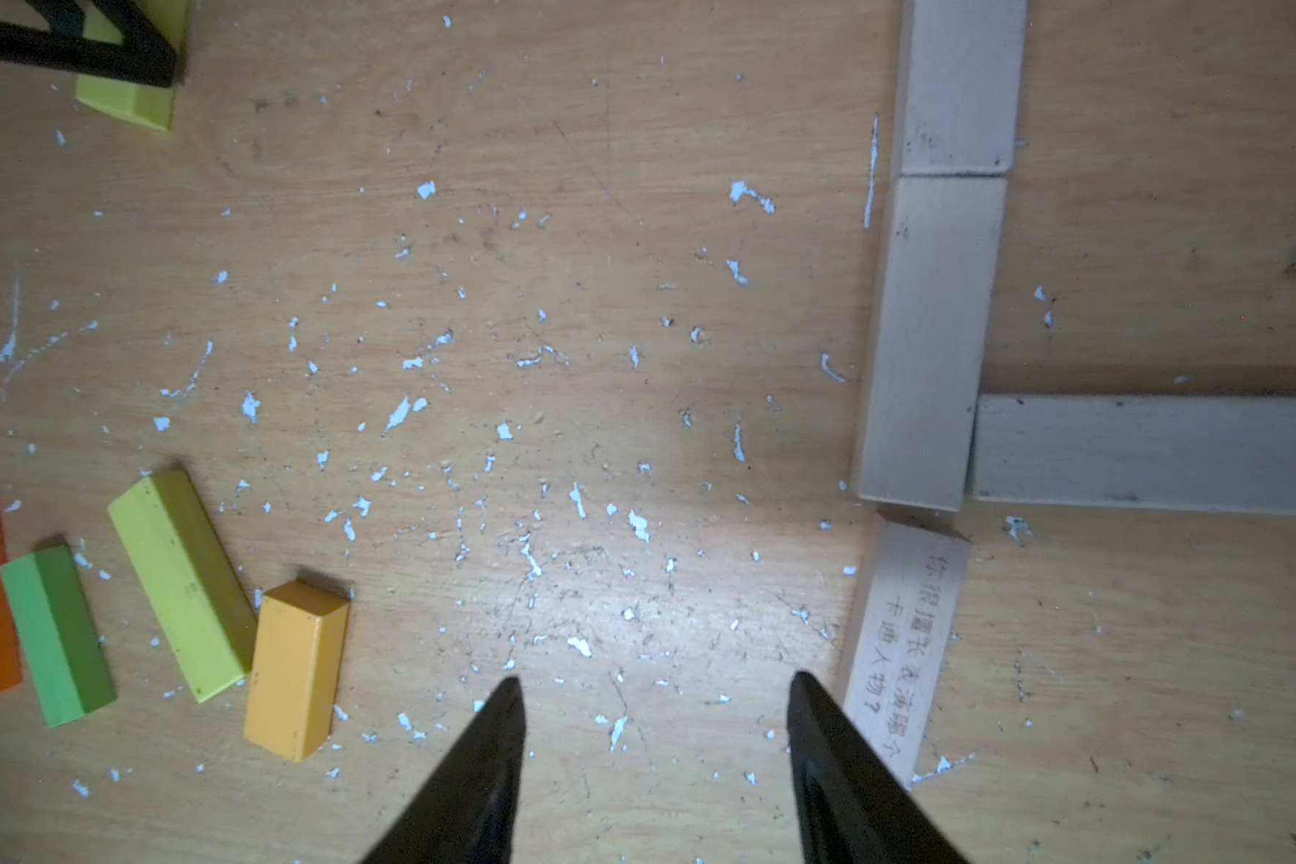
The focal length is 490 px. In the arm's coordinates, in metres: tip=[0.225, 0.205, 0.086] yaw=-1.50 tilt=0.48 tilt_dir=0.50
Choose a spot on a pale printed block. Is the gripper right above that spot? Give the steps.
Pale printed block: pixel (904, 647)
Spot straight below the gripper: (691, 569)
Error right in the image ≈ 0.065 m
Error up in the image ≈ -0.014 m
Image right, in the arm's axes = (cos(yaw), sin(yaw)) = (cos(-1.50), sin(-1.50)) = (0.071, -0.997)
Image up, in the arm's axes = (-sin(yaw), cos(yaw)) = (0.997, 0.071)
Move = error right × image right + error up × image up = 0.065 × (0.071, -0.997) + (-0.014) × (0.997, 0.071) = (-0.009, -0.066) m
Target = tip + move = (0.225, 0.205) + (-0.009, -0.066) = (0.216, 0.139) m
Distance to move = √((-0.009)² + (-0.066)²) = 0.067 m
Lined up (within 0.02 m)? 0.067 ≥ 0.02, so no
